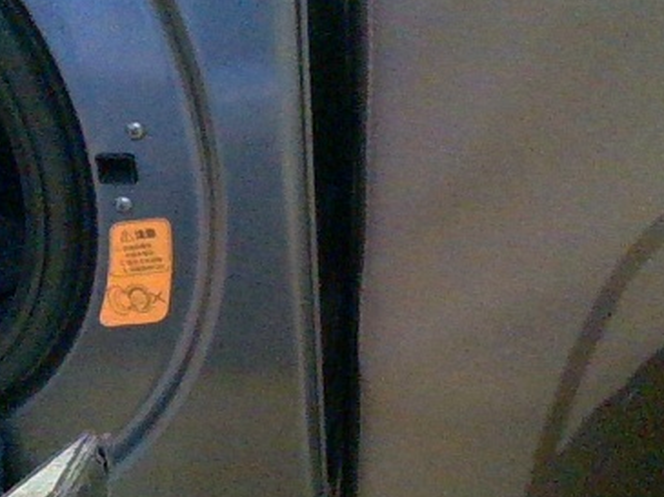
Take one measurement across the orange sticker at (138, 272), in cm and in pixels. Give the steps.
True size ≈ 3.0 cm
Edges: (110, 272), (171, 272)
Size in the image = 171 - 110 = 61 px
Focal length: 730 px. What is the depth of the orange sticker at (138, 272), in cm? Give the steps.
Distance = focal length · true size / size in the image = 730 · 3.0 / 61 = 35.9 cm
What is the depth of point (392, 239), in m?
0.334
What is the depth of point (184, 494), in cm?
40.4
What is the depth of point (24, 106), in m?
0.308
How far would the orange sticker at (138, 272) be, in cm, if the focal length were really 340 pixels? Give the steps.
Distance = focal length · true size / size in the image = 340 · 3.0 / 61 = 16.7 cm
